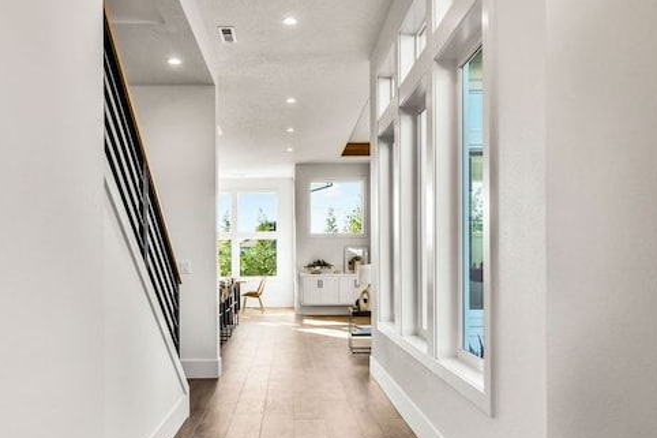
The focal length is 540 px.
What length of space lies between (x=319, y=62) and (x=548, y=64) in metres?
3.72

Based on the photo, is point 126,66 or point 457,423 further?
point 126,66

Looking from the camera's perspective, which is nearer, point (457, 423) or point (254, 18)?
point (457, 423)

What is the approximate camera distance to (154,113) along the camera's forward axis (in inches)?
201

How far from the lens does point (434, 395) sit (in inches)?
115

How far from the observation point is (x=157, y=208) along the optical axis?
3280 mm

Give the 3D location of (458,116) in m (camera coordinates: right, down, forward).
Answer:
(0.69, -0.54, 2.97)

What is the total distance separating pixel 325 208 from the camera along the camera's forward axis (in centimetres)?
1111

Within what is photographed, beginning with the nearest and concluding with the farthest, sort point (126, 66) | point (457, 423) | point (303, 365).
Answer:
point (457, 423)
point (126, 66)
point (303, 365)

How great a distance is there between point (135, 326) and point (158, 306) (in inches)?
15.0

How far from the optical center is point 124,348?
2405mm

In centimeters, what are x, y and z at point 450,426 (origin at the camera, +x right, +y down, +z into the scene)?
(59, 101, 263)

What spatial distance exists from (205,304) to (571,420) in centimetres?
391

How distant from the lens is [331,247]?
11.1m

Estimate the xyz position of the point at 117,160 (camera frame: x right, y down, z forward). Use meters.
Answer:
(-1.02, -0.28, 2.59)

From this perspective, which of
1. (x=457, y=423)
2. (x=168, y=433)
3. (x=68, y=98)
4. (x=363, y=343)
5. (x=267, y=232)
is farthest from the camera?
(x=267, y=232)

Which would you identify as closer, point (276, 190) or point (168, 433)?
point (168, 433)

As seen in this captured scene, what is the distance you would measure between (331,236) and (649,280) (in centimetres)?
941

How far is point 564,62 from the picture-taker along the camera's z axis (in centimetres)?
171

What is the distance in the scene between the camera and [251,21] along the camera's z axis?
13.9ft

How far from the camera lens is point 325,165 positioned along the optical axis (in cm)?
1104

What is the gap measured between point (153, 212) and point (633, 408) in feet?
8.53

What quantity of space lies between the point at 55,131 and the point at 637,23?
176 cm
